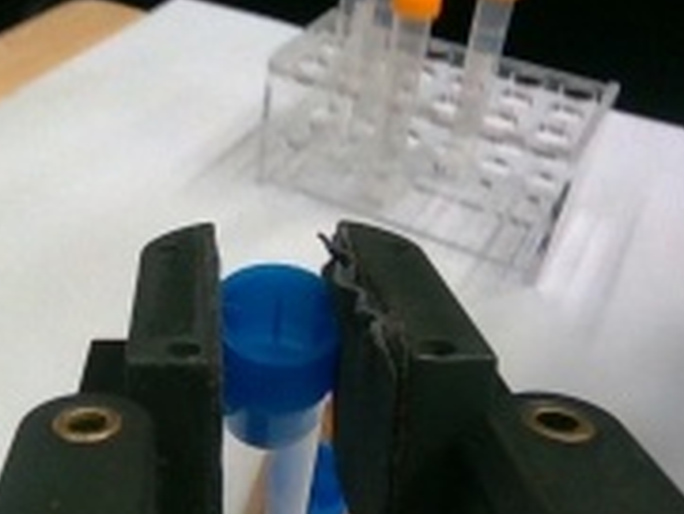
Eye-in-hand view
Q: Tell me the distance from the camera to the surface at column 32, row 342. Report lengths in mm. Roughly is fine. Say it as you would aloud.
A: Three hundred thirty-four millimetres.
Q: How far apart are the surface at column 610, row 243 and the surface at column 24, row 334 in real space, point to point, in mm? Roughly is fine. Say it as you would aloud.
A: Two hundred ninety-five millimetres.
Q: What's the distance to the surface at column 610, row 243 from the camera position, in mm? Roughly is fine. Say it as you would aloud.
A: Four hundred forty-nine millimetres.
Q: How much farther into the scene does the surface at column 534, row 51 lie than the surface at column 85, row 32, in mm? Roughly is fine. Say it as you would aloud.
A: Four hundred seventy-one millimetres.
Q: Length of the straight line joining the surface at column 402, row 168 and the surface at column 85, row 32, in mm? Roughly is fine. Say it as you would aloud.
A: Three hundred thirty-one millimetres.
Q: How far into the scene is the surface at column 655, row 410, counting from the camera, in mm? Roughly is fine. Say it as you would aloud.
A: Three hundred fifty-seven millimetres.
Q: Tell me: the surface at column 24, row 334 or the surface at column 402, row 168, which is nearer the camera?
A: The surface at column 24, row 334.
